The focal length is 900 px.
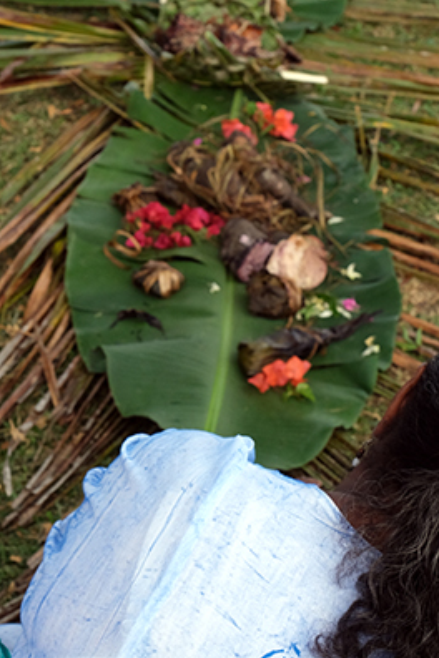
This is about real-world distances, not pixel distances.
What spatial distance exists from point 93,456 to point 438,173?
1.76 metres

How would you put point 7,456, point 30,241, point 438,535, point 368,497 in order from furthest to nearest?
point 30,241 → point 7,456 → point 368,497 → point 438,535

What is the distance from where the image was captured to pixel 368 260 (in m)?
3.07

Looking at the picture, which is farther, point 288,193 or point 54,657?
point 288,193

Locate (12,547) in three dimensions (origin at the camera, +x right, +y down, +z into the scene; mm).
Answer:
(-555, 588, 2461)

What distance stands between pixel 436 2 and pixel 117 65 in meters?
1.67

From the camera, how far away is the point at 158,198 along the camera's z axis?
3241mm

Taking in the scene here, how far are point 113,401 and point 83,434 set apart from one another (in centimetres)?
13

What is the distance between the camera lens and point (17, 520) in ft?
8.18

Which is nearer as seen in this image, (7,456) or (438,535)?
(438,535)

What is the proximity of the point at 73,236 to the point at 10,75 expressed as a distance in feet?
3.29

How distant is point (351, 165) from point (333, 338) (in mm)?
842

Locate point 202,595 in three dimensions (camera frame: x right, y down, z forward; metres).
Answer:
(-0.02, 0.36, 1.23)

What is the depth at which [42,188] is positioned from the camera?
330 centimetres

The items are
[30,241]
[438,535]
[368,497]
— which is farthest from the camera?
[30,241]

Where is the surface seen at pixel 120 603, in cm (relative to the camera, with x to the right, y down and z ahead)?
(-13, 38, 124)

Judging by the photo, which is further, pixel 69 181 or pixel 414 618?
pixel 69 181

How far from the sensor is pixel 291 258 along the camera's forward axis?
2.91 metres

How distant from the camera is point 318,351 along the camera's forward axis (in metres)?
2.86

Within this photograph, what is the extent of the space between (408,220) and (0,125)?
1.66 m

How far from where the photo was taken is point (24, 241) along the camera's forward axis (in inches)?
127

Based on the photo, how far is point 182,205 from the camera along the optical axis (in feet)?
10.5

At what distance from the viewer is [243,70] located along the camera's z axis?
11.7 ft
